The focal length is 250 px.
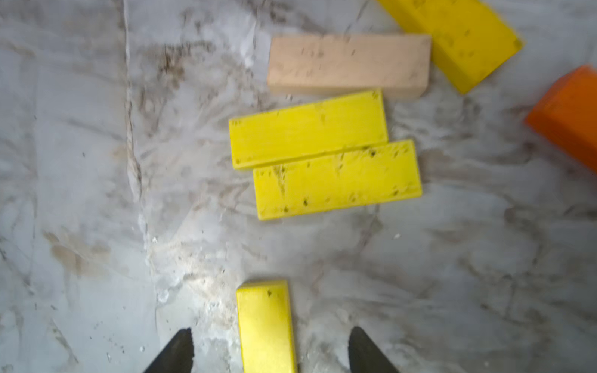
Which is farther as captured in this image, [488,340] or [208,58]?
[208,58]

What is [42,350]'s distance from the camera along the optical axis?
155mm

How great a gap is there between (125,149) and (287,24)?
0.14 m

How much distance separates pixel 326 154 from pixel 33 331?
237mm

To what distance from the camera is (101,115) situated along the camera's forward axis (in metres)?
0.17

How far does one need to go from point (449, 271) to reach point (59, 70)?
29.9 cm

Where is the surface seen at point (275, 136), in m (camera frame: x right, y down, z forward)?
(-0.014, -0.027, 0.150)

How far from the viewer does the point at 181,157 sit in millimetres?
165

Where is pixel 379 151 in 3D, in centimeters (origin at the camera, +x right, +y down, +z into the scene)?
(4.4, -1.7, 14.5)

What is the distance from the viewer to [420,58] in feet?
0.49

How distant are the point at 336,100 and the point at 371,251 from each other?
0.08 m

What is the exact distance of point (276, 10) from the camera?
173 mm

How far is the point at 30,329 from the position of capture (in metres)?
0.16

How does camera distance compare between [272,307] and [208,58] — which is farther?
[208,58]

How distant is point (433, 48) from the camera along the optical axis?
15.6 cm

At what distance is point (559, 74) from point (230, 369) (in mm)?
247

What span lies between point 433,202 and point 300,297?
92 mm

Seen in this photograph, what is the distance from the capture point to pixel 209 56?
0.565ft

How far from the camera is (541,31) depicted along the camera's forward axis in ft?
0.53

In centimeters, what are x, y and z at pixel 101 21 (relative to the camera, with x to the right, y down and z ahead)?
(-15.0, -11.7, 18.1)
